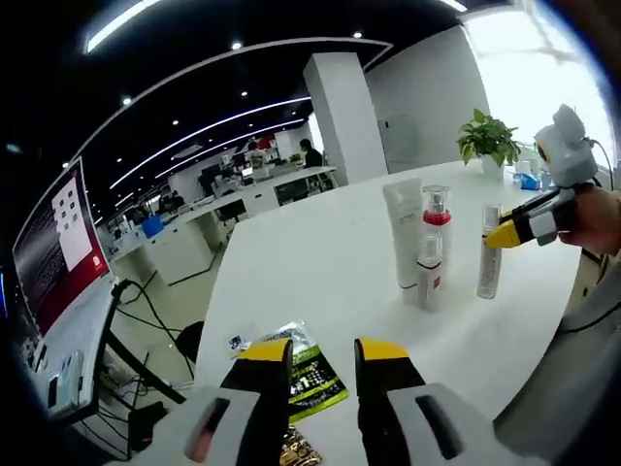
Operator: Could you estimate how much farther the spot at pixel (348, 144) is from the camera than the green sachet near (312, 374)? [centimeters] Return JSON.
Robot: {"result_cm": 228.9}
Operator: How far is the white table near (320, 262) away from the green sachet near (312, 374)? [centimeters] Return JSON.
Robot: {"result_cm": 28.4}
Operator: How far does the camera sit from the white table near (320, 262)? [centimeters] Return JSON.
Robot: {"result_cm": 48.2}
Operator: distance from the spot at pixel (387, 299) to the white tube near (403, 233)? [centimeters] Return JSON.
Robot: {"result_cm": 12.9}
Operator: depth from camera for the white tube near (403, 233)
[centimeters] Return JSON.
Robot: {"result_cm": 24.5}
